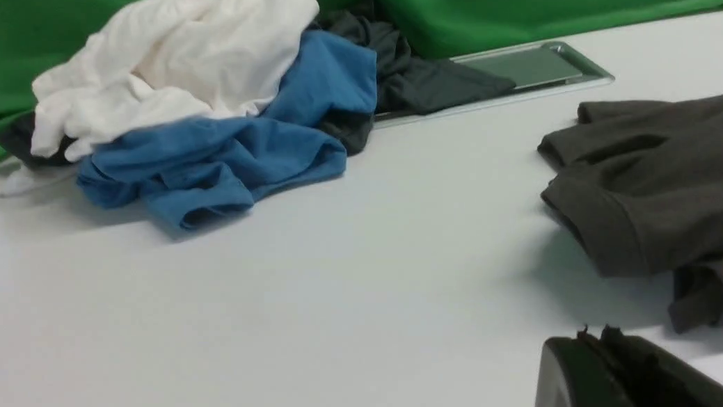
Prompt: i need the depth for the spot at pixel [567, 62]
Options: 235 mm | 614 mm | 380 mm
Response: 614 mm

Prompt: How far from the camera would you say the spot at pixel [440, 324] is?
Options: 110 mm | 334 mm | 583 mm | 192 mm
Response: 334 mm

Prompt: Checking: how far is the spot at pixel [436, 131] from my camera right now?
Options: 1052 mm | 2117 mm | 523 mm | 4262 mm
Response: 523 mm

Prompt: Is the spot at pixel [113, 225] further away from the camera than the spot at pixel [65, 300]?
Options: Yes | No
Response: Yes

Prompt: Is it the spot at pixel [80, 122] or the spot at pixel [477, 382] that's farther from the camera?
Options: the spot at pixel [477, 382] | the spot at pixel [80, 122]
Response: the spot at pixel [80, 122]

Prompt: Estimate the distance that separates the spot at pixel [113, 225] and the spot at pixel [80, 122].
Options: 77 mm | 124 mm | 198 mm | 318 mm
Response: 77 mm

